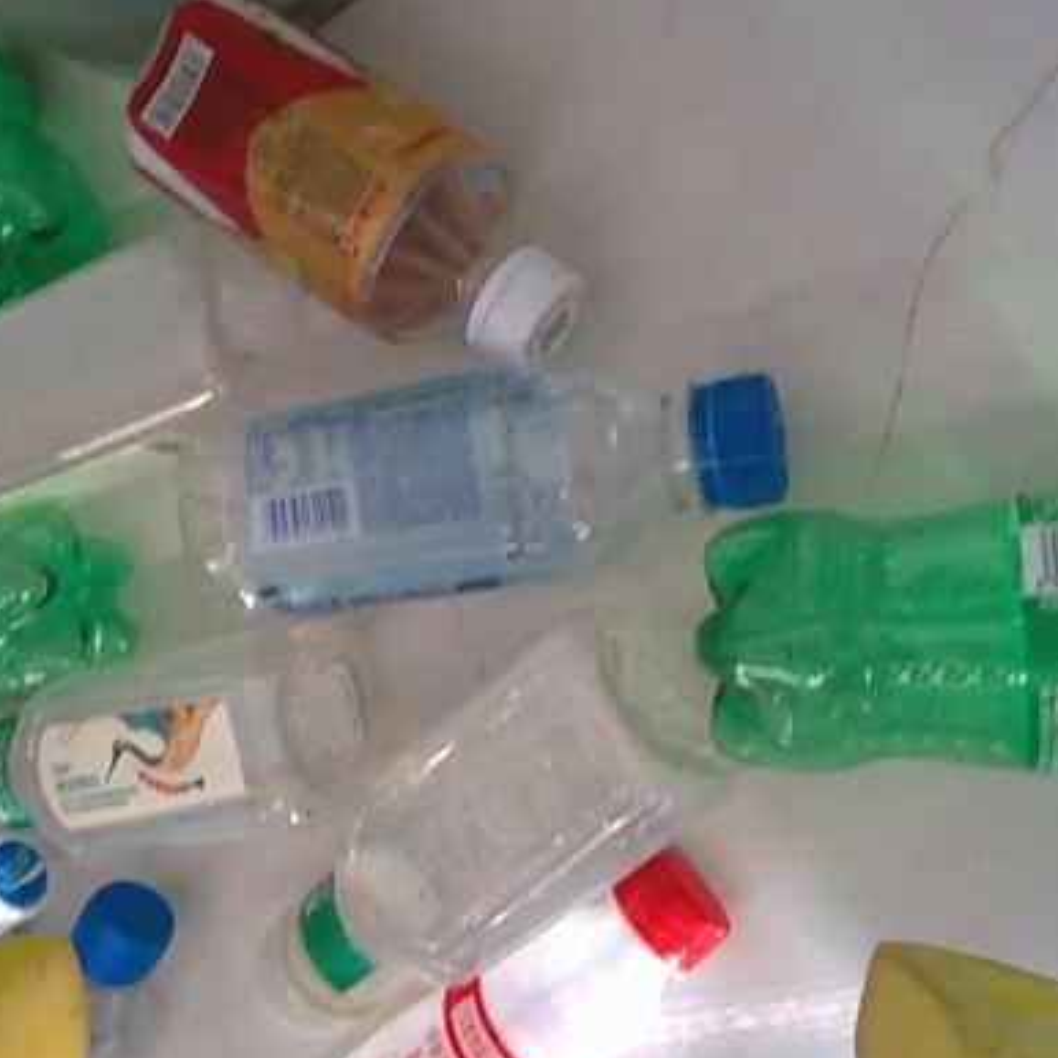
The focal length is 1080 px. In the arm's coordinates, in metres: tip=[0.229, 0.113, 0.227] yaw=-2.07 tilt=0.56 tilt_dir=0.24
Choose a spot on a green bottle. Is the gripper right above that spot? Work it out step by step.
Green bottle: pixel (1010, 634)
Where the gripper would land: (751, 717)
Error right in the picture ≈ 0.051 m
Error up in the picture ≈ 0.021 m
Picture right, in the arm's axes = (cos(yaw), sin(yaw)) = (cos(-2.07), sin(-2.07)) = (-0.479, -0.878)
Picture up, in the arm's axes = (-sin(yaw), cos(yaw)) = (0.878, -0.479)
Move = error right × picture right + error up × picture up = 0.051 × (-0.479, -0.878) + 0.021 × (0.878, -0.479) = (-0.006, -0.055) m
New position = tip + move = (0.229, 0.113) + (-0.006, -0.055) = (0.223, 0.058) m
Distance to move = √((-0.006)² + (-0.055)²) = 0.055 m
Lined up (within 0.02 m)? 0.055 ≥ 0.02, so no
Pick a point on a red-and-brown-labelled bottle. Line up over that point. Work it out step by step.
Red-and-brown-labelled bottle: pixel (311, 187)
Where the gripper would land: (751, 717)
Error right in the picture ≈ -0.110 m
Error up in the picture ≈ 0.129 m
Picture right, in the arm's axes = (cos(yaw), sin(yaw)) = (cos(-2.07), sin(-2.07)) = (-0.479, -0.878)
Picture up, in the arm's axes = (-sin(yaw), cos(yaw)) = (0.878, -0.479)
Move = error right × picture right + error up × picture up = -0.110 × (-0.479, -0.878) + 0.129 × (0.878, -0.479) = (0.166, 0.035) m
New position = tip + move = (0.229, 0.113) + (0.166, 0.035) = (0.395, 0.148) m
Distance to move = √(0.166² + 0.035²) = 0.170 m
Lined up already (within 0.02 m)? 0.170 ≥ 0.02, so no
